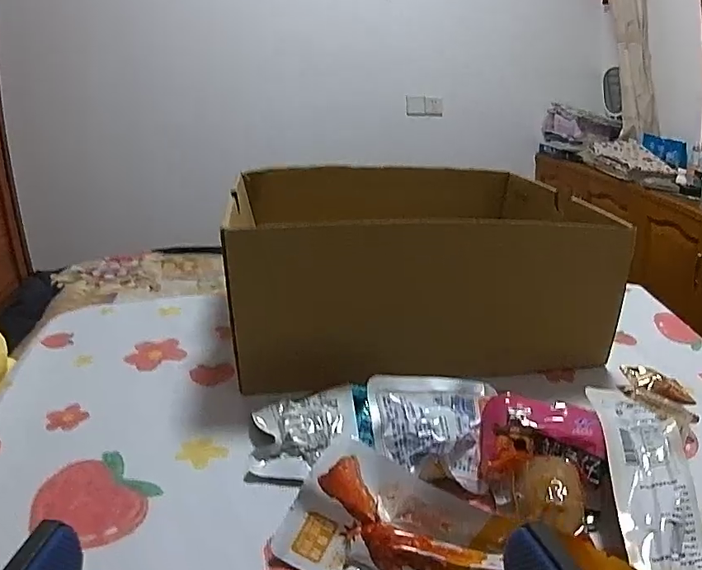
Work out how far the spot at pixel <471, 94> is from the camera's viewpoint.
About 87.4 inches.
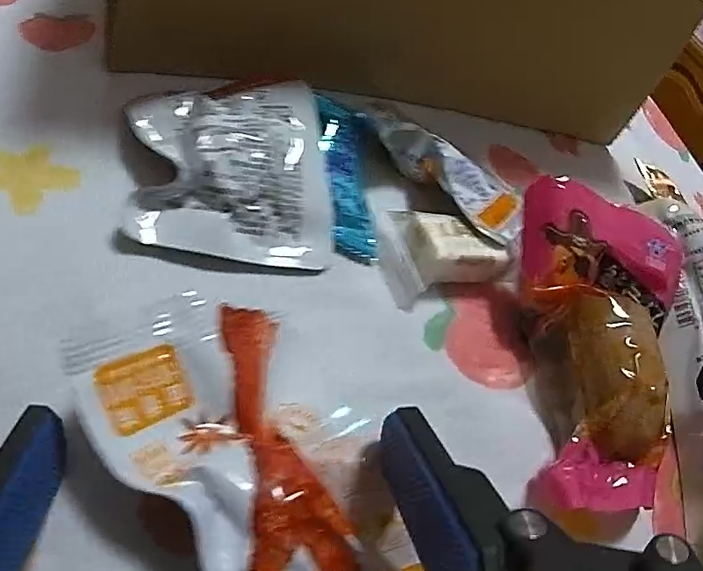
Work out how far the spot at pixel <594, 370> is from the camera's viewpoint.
About 6.3 inches.
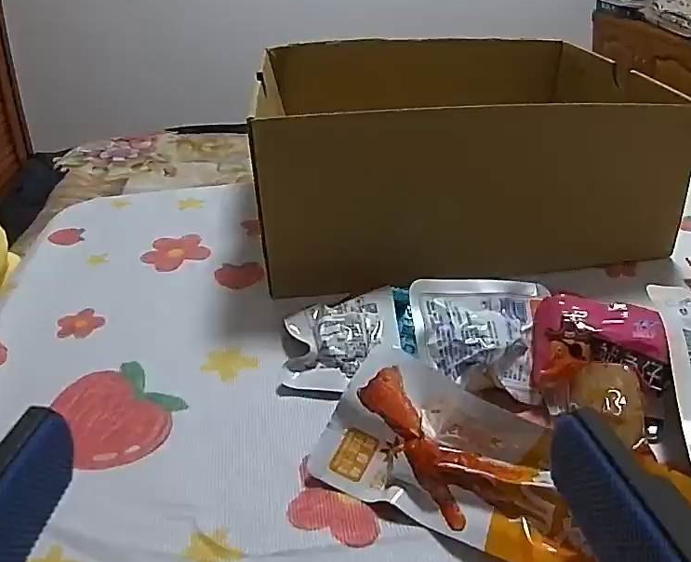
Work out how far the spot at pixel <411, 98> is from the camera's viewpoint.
About 21.0 inches.
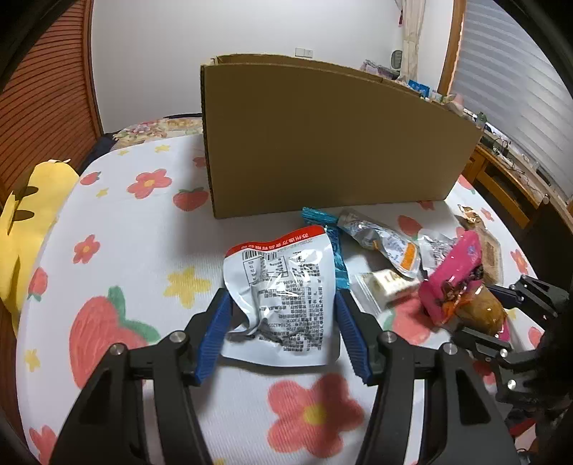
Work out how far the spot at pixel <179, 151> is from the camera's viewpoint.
About 10.2 inches.
